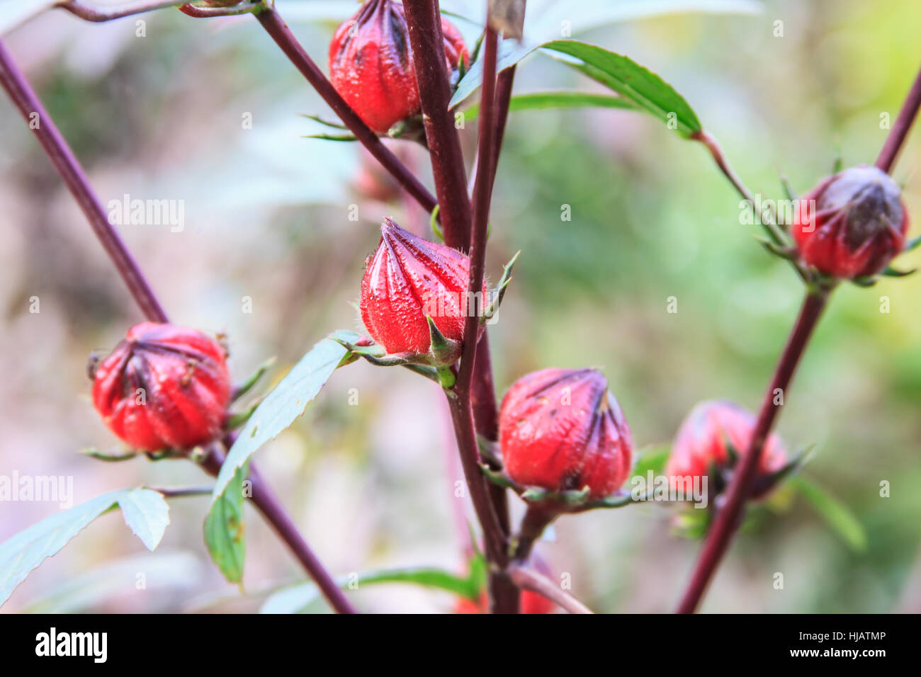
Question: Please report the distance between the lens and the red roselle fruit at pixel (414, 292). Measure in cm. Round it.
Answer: ~24 centimetres

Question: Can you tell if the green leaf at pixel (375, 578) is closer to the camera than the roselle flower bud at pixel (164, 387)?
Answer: no

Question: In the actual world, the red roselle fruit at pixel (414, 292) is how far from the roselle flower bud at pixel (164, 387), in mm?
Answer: ~80 millimetres

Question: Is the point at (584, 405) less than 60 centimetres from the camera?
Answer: yes

